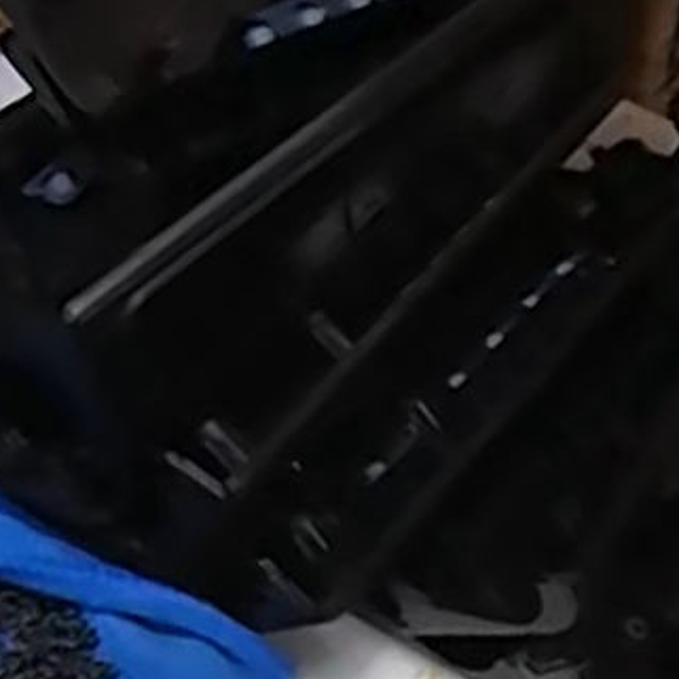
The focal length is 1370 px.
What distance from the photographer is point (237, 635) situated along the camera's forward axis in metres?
0.359

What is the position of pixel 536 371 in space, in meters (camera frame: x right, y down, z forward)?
(0.055, 0.009, 0.380)

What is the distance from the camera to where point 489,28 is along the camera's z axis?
1.288 feet

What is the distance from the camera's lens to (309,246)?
365 mm

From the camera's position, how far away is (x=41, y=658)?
0.359m

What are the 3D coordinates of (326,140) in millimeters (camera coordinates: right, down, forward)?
(-3, -52, 356)

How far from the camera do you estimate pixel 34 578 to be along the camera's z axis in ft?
1.209

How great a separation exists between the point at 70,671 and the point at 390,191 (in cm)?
15.3

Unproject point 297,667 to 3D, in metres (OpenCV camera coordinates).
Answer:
(-0.011, 0.087, 0.371)

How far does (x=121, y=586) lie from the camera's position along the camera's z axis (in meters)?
0.366

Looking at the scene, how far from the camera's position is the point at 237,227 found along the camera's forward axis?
1.122 feet

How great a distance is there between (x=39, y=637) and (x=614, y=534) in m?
0.152

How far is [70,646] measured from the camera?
36.2cm

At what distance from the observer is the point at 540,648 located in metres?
0.340
